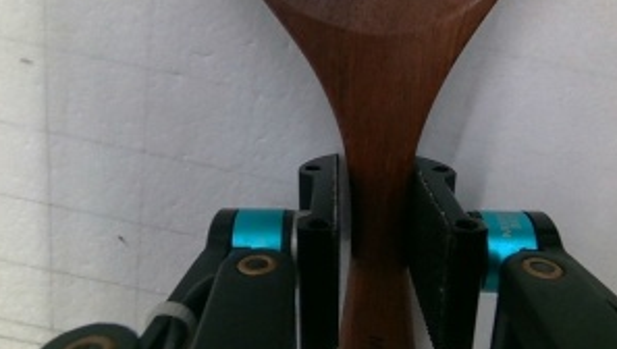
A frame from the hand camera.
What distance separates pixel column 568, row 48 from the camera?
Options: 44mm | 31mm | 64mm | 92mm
92mm
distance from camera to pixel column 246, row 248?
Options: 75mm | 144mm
75mm
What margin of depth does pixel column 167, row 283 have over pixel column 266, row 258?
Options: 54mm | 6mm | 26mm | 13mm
54mm
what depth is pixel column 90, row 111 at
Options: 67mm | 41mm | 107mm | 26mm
107mm
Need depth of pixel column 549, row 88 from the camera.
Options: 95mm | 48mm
95mm
